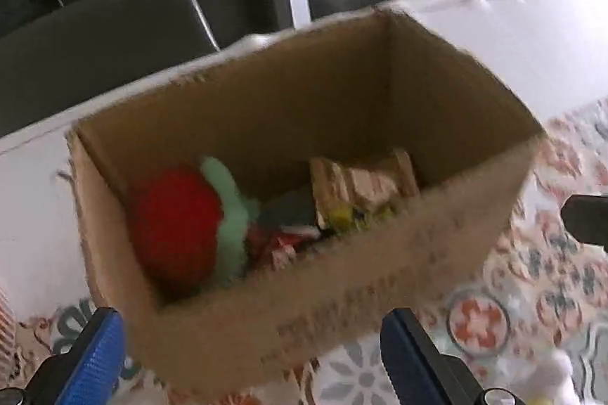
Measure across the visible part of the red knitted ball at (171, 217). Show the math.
Real size ~ 7.6 cm
Opposite edges: (150, 181), (207, 277)
Size in the image = sqrt((207 - 150)**2 + (277 - 181)**2) = 112 px
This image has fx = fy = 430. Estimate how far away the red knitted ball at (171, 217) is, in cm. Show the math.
Depth = focal length * real size / size in the image = 430 * 7.6 / 112 = 29.2 cm
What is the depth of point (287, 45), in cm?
26.9
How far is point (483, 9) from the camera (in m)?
0.535
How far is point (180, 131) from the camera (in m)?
0.285
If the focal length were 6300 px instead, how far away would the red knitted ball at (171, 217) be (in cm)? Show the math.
Depth = focal length * real size / size in the image = 6300 * 7.6 / 112 = 427.5 cm
